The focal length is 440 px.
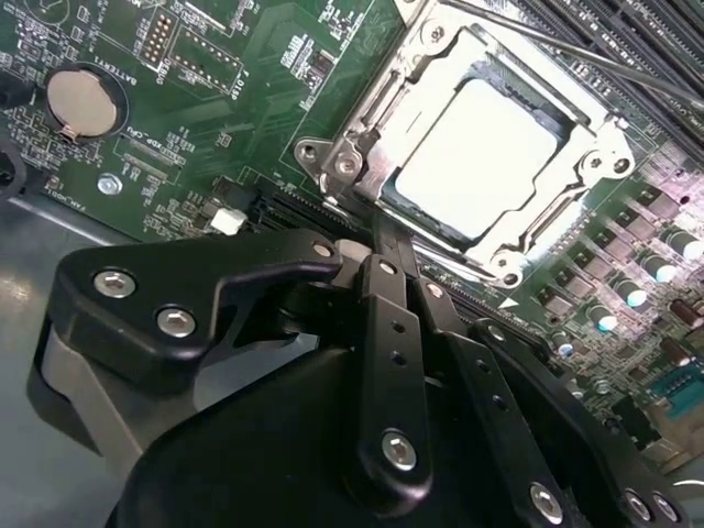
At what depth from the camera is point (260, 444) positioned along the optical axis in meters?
0.064

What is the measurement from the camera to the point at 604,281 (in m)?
0.179

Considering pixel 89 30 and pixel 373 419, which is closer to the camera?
pixel 373 419

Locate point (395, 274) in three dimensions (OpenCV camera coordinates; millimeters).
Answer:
(13, 4, 125)

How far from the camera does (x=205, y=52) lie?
5.17 inches

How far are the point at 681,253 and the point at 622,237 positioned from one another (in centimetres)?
2.4

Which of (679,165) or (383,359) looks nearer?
(383,359)

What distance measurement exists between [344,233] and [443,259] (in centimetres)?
4.0

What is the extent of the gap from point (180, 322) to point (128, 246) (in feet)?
0.070

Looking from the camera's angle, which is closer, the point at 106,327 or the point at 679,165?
the point at 106,327

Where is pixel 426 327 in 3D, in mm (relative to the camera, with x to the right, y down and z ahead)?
(19, 17, 112)

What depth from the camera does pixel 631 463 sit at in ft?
0.295

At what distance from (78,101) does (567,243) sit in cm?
17.6

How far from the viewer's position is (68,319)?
6.9cm

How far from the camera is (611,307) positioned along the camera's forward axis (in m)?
0.185

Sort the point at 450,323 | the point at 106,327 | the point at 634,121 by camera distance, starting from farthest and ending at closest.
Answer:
the point at 634,121
the point at 450,323
the point at 106,327

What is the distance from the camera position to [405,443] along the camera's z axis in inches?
2.62

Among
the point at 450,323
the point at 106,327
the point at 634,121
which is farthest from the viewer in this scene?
the point at 634,121

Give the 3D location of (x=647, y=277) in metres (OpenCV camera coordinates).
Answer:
(0.123, 0.007, 0.178)

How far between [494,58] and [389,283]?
0.248 feet

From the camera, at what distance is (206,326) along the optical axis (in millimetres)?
75

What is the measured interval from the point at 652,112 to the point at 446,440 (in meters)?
0.133

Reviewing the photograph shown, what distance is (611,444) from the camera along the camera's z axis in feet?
0.304
